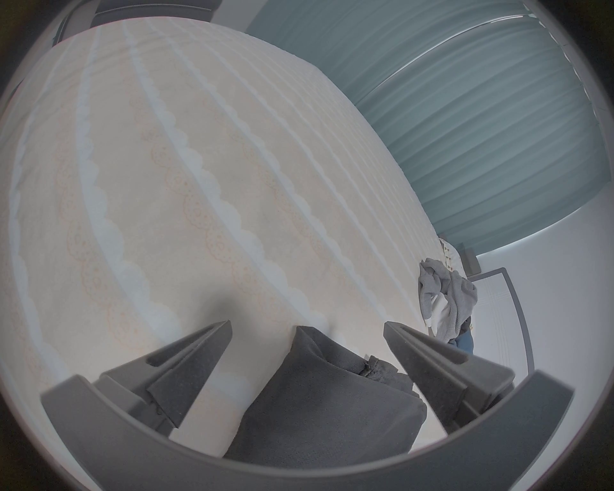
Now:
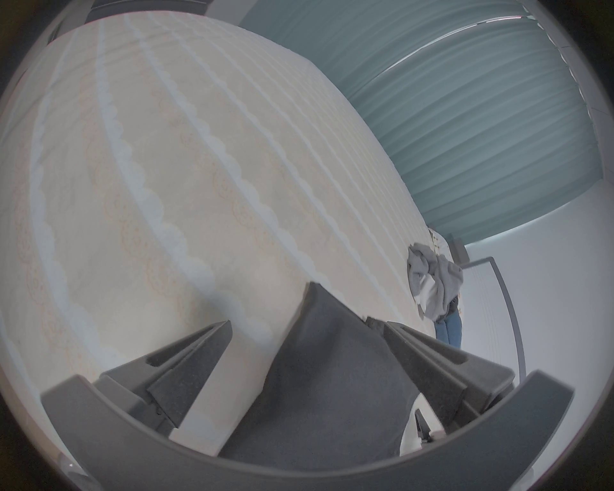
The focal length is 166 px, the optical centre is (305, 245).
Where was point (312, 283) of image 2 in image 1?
[301, 328]
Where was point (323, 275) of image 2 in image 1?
[319, 314]
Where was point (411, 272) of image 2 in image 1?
[422, 293]
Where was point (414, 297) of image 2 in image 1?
[425, 320]
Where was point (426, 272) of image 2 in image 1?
[438, 292]
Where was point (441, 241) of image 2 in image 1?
[452, 252]
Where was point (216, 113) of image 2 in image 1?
[198, 121]
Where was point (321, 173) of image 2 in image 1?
[323, 186]
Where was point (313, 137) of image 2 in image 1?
[315, 145]
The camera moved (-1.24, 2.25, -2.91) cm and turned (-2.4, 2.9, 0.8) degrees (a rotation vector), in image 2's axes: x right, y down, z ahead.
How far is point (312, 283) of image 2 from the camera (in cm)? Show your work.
Match in image 1: (301, 328)
Lens distortion: small
Without the rotation = (301, 328) rotated by (2.4, -2.9, -0.8) degrees = (294, 320)
Disparity in y = 320 - 283 = 37 px
Pixels from centre = 320 - 245 = 75 px
Depth = (focal length × move down - pixels from centre × move ahead) / disparity = (166 × 2.25 - 75 × (-2.91)) / 37 = (373.5 - (-218.25)) / 37 = 591.75 / 37 = 16.0 cm
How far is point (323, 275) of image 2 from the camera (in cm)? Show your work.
Match in image 1: (319, 314)
Lens distortion: small
Without the rotation = (319, 314) rotated by (2.4, -2.9, -0.8) degrees = (311, 306)
Disparity in y = 306 - 275 = 31 px
Pixels from centre = 306 - 245 = 61 px
Depth = (focal length × move down - pixels from centre × move ahead) / disparity = (166 × 2.25 - 61 × (-2.91)) / 31 = (373.5 - (-177.51)) / 31 = 551.01 / 31 = 17.8 cm
